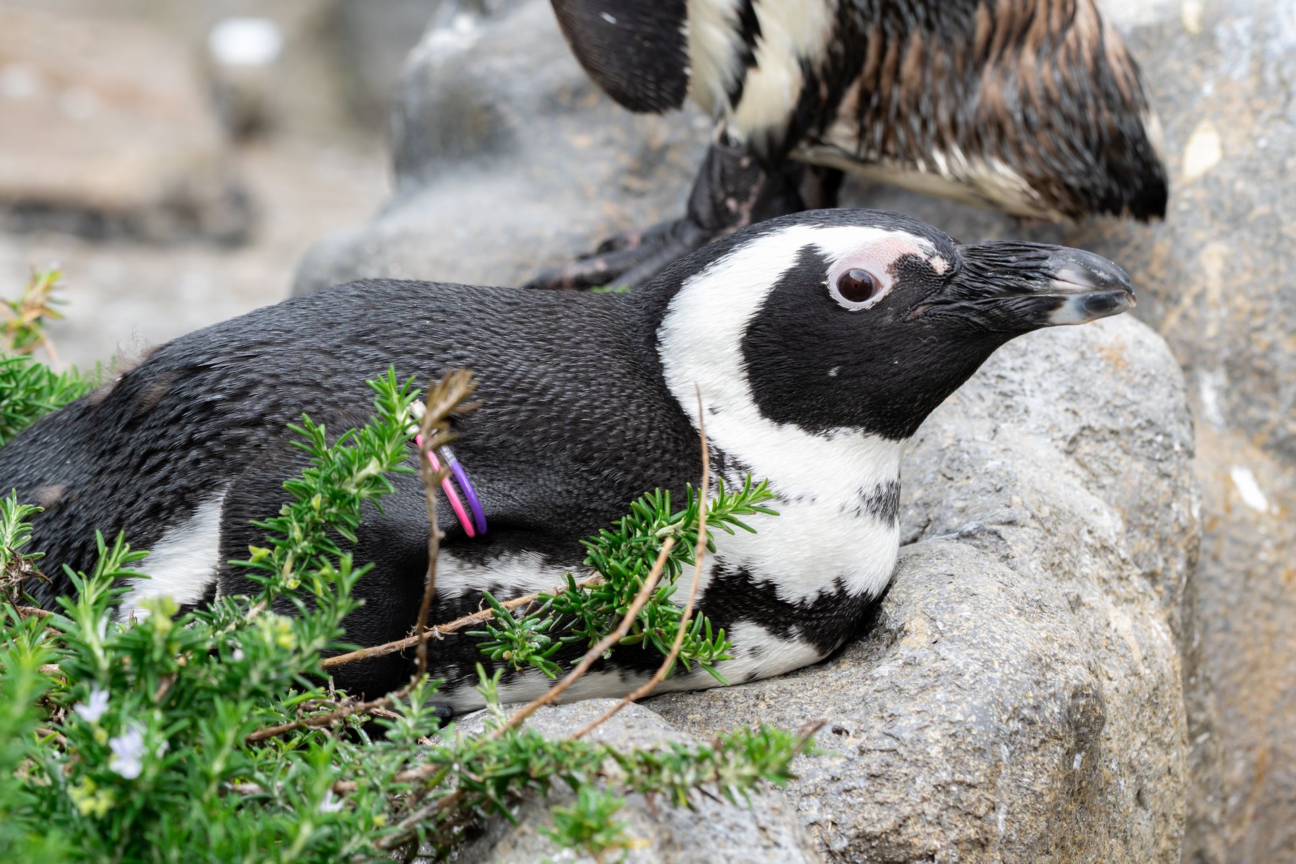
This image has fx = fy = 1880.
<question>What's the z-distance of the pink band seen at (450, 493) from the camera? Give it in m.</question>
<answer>0.582 metres from the camera.</answer>
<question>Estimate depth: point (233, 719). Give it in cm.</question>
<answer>It's 47.1 centimetres away.</answer>
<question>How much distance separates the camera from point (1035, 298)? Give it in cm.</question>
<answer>Approximately 62.2 centimetres.</answer>
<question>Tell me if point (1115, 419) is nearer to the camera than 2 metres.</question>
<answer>Yep.</answer>
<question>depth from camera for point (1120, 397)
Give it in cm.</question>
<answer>Somewhere near 80.5 centimetres.</answer>
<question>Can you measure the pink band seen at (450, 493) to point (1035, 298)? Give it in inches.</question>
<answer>8.0 inches or so.</answer>
